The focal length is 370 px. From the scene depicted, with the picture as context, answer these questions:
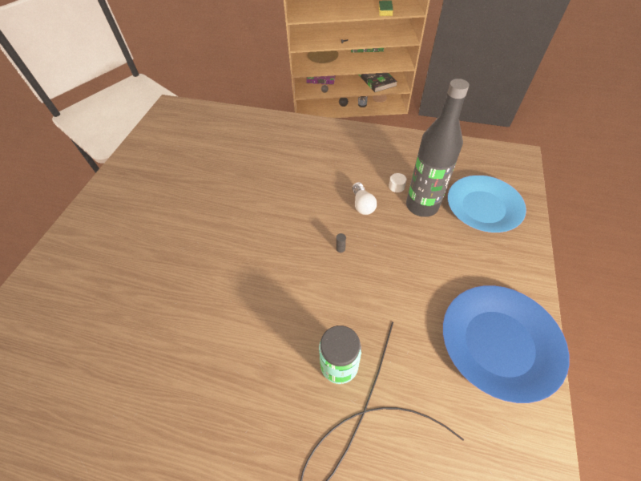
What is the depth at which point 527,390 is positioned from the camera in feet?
1.956

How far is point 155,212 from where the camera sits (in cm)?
85.4

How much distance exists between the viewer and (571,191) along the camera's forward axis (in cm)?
181.4

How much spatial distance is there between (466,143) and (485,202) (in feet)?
0.682

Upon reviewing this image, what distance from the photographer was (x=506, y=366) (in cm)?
62.8

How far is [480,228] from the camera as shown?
77.8cm

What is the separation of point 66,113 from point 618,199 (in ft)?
8.350

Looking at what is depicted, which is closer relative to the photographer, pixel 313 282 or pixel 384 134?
pixel 313 282

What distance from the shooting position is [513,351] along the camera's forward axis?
64.3cm

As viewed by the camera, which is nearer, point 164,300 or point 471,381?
point 471,381

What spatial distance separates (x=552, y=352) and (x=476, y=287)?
0.160 meters

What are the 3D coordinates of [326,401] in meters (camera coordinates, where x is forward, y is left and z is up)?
(0.609, -0.010, -0.267)

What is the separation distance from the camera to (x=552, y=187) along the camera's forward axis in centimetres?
183.5

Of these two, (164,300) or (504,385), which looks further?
(164,300)

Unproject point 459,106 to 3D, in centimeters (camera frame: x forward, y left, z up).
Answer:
(61.7, -23.5, 22.6)

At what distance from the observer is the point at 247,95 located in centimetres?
235.2

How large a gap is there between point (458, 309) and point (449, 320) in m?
0.032
